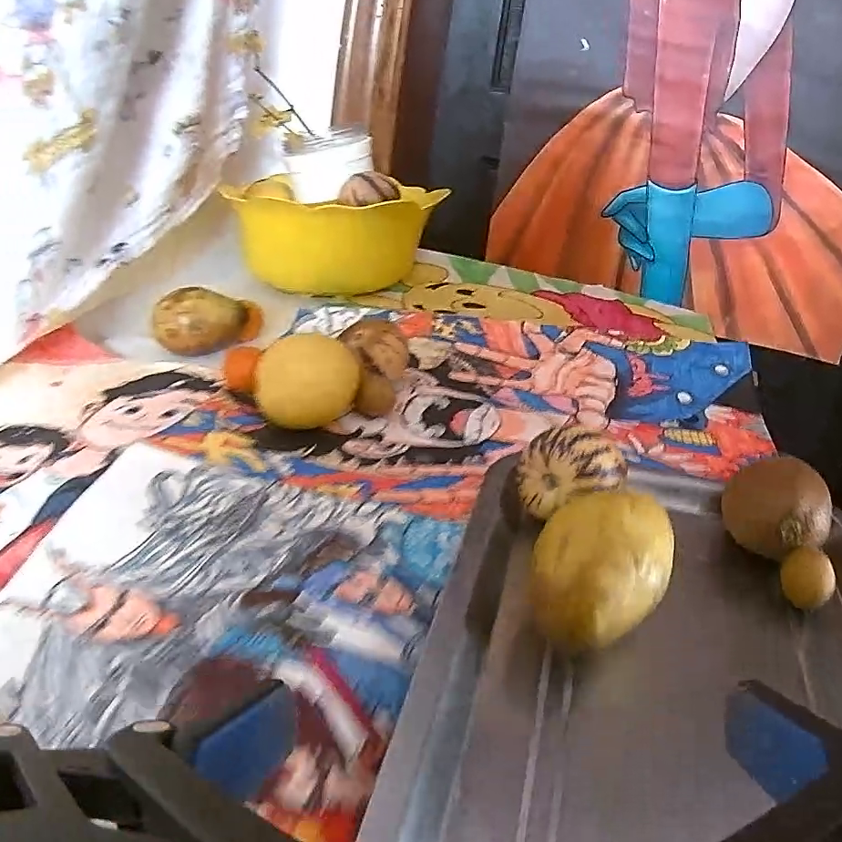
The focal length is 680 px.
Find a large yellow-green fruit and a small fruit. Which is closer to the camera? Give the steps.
Large yellow-green fruit: at (603, 553), depth ≈ 24.2 cm
Small fruit: at (568, 463), depth ≈ 30.3 cm
Comparison: 24.2 < 30.3
Closer: large yellow-green fruit
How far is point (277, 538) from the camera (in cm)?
28.6
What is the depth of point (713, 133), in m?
0.817
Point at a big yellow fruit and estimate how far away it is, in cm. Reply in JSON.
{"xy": [304, 385], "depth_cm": 35.4}
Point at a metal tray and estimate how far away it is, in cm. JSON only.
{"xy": [528, 755], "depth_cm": 21.5}
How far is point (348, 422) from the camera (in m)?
0.395
